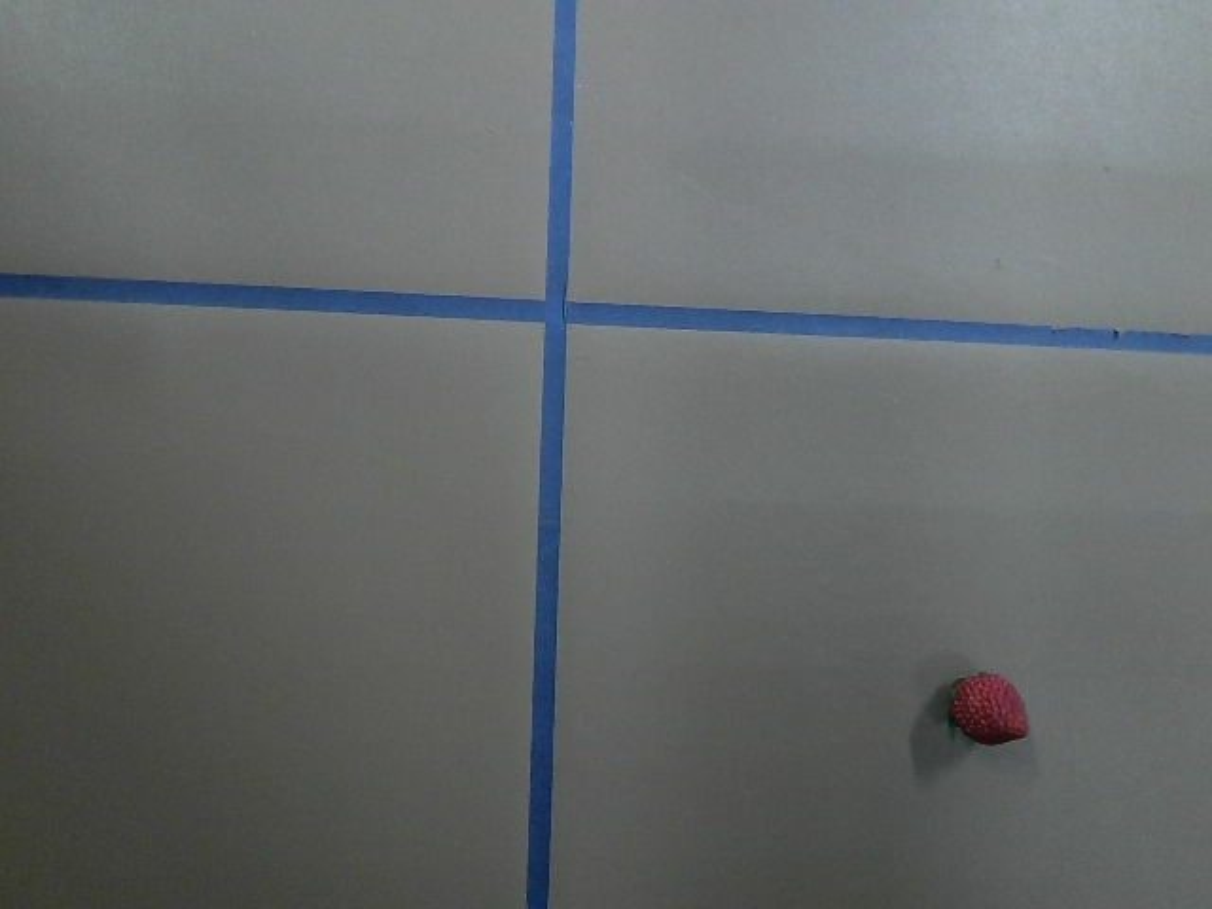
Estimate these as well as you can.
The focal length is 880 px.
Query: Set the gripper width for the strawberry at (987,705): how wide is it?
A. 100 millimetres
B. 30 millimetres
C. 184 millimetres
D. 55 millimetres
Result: B
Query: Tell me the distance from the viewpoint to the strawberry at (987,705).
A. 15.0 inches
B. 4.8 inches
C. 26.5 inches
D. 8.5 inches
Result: A
